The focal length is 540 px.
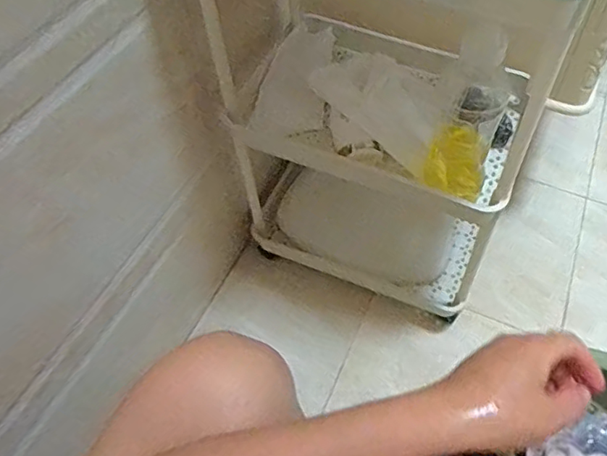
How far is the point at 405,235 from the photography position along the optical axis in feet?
2.811

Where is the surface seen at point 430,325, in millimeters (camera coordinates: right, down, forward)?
(197, 147, 839)

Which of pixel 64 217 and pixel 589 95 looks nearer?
pixel 64 217

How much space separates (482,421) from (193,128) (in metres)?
0.446

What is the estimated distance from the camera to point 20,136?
466mm

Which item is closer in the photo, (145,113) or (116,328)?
(145,113)

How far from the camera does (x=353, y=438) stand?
0.335 meters

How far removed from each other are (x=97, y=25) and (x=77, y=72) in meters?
0.045

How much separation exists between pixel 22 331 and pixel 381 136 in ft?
1.370

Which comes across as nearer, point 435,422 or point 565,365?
point 435,422

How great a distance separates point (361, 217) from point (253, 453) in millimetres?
568

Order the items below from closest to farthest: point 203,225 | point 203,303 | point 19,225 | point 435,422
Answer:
point 435,422
point 19,225
point 203,225
point 203,303

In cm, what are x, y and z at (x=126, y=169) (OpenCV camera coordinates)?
(-18.1, -6.4, 59.2)

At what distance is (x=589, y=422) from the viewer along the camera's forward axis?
20.63 inches

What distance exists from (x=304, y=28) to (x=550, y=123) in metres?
0.559

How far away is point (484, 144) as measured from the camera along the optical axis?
520mm

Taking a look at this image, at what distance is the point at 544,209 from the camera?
3.022ft

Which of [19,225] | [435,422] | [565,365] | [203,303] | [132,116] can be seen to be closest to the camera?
[435,422]

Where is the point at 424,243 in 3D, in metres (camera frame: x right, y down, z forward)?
(0.191, 0.024, 0.848)

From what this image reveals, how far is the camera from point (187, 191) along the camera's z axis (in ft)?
2.311

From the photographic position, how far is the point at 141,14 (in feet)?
1.714

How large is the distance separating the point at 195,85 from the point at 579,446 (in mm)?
534

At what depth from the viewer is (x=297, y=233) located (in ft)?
2.910
